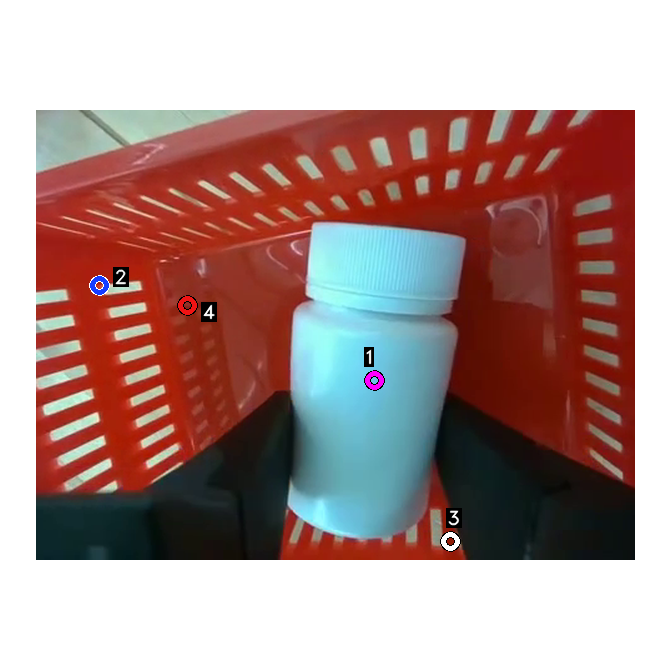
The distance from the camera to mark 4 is 0.134 metres.
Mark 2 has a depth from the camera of 0.119 metres.
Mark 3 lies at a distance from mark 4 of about 0.115 metres.
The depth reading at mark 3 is 0.128 metres.
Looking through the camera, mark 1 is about 0.081 metres away.
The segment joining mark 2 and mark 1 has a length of 0.091 metres.
